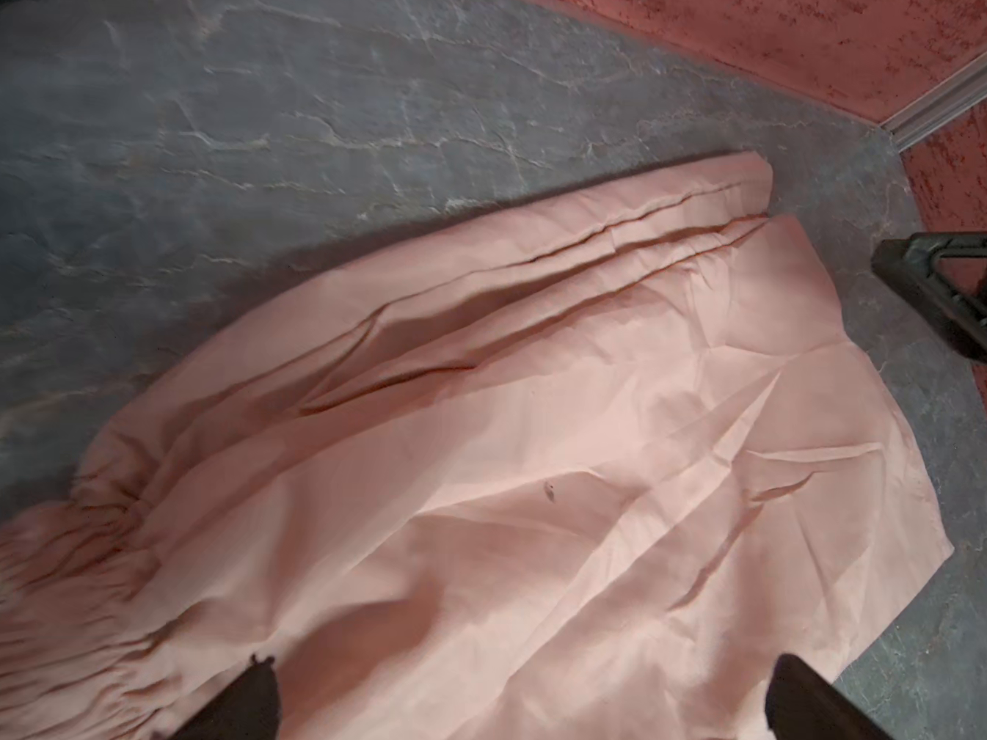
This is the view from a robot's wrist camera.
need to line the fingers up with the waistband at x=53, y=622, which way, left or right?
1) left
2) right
1) left

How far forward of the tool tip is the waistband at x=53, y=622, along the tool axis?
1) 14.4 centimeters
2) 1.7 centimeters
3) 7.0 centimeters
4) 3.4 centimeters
4) 3.4 centimeters

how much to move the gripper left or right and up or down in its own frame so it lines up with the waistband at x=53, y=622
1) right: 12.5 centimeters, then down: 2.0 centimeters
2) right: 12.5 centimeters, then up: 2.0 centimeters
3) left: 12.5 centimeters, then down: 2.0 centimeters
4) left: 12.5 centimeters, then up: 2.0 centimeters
3) left: 12.5 centimeters, then down: 2.0 centimeters

